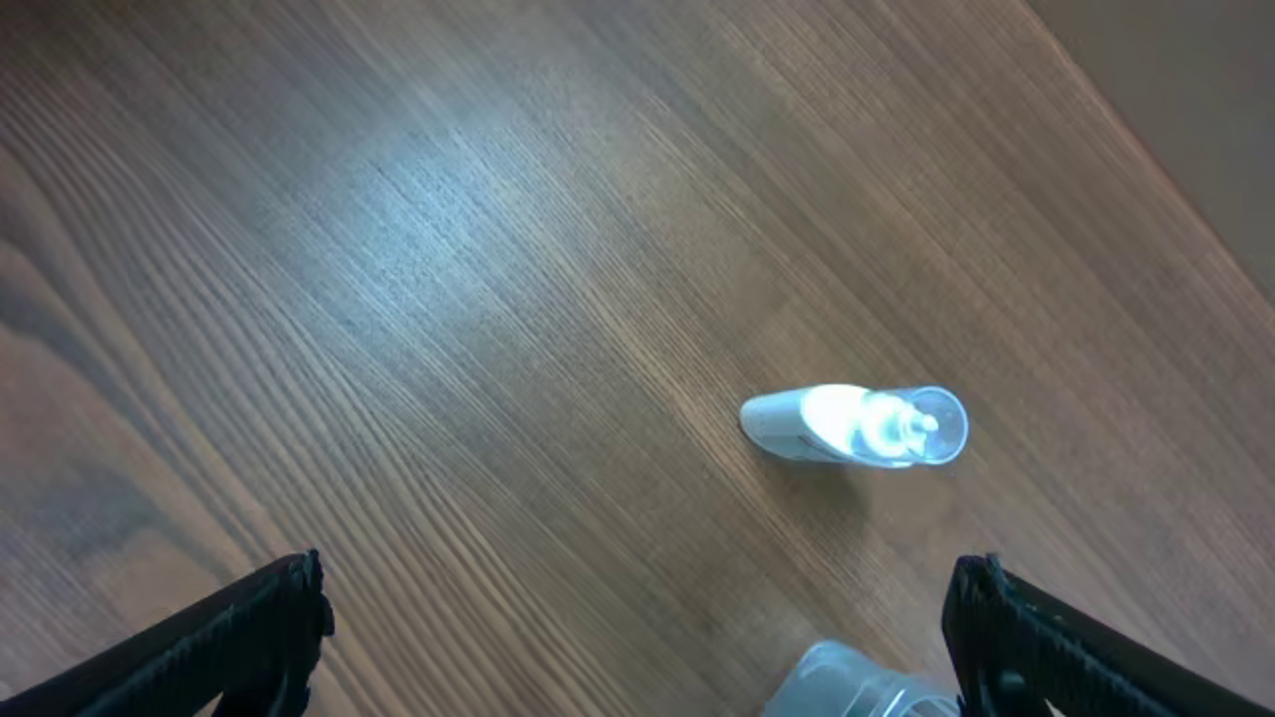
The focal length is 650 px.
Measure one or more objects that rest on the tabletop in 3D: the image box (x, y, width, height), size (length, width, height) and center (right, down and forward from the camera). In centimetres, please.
- white spray bottle: [741, 384, 227, 84]; [5.5, 3.3, 13.1]; [9.3, 3.4, 31.7] cm

